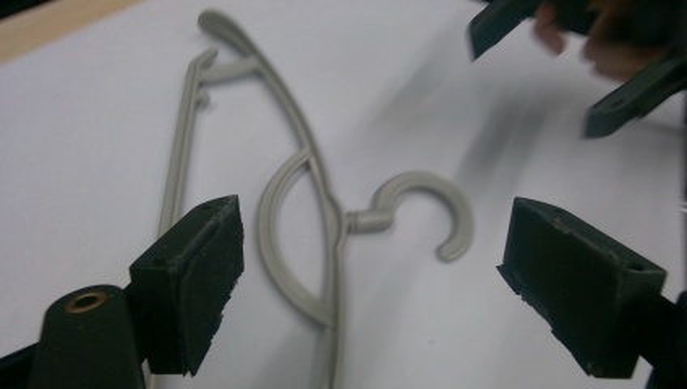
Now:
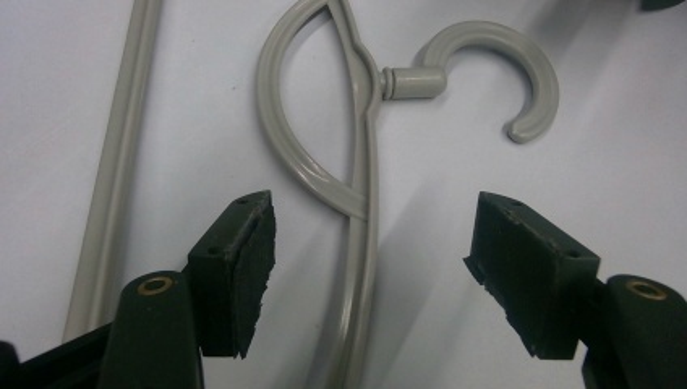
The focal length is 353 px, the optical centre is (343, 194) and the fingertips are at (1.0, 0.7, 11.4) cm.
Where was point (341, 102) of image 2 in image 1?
[318, 238]
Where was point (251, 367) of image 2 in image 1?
out of view
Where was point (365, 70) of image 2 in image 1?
[335, 212]
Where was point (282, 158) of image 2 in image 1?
[274, 278]
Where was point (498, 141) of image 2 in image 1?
[431, 262]
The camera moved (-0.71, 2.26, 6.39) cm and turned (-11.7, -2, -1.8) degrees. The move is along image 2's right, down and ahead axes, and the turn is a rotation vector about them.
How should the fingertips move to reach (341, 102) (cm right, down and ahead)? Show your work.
Match in image 1: (318, 238)
Lens distortion: small
Corrected for the turn = (318, 238) rotated by (11.7, 2, 1.8) degrees = (330, 165)
Parallax in y = 165 - 102 = 63 px
Pixels from centre = 165 - 194 = -29 px
Depth = (focal length × move down - pixels from centre × move ahead) / parallax = (353 × 2.26 - (-29) × 6.39) / 63 = (797.78 - (-185.31)) / 63 = 983.09 / 63 = 15.6 cm
Right of the camera = (x - centre x) × depth / focal length = (341 - 343) × 15.6 / 353 = -0.1 cm
Down from the camera = (y - centre y) × depth / focal length = (102 - 194) × 15.6 / 353 = -4.1 cm
Offset = (right, down, depth) - fingertips = (-0.1, -4.1, 15.6) - (1.0, 0.7, 11.4) = (-1.1, -4.8, 4.2) cm
Between the fingers? no
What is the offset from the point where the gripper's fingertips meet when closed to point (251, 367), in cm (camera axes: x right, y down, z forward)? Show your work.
Match in image 1: out of view, so can't triangulate
Depth ≈ 11.3 cm
Right of the camera = (x - centre x) × depth / focal length = (251 - 343) × 11.3 / 353 = -2.9 cm
Down from the camera = (y - centre y) × depth / focal length = (367 - 194) × 11.3 / 353 = 5.5 cm
Offset = (right, down, depth) - fingertips = (-2.9, 5.5, 11.3) - (1.0, 0.7, 11.4) = (-3.9, 4.8, -0.1) cm
Between the fingers? no
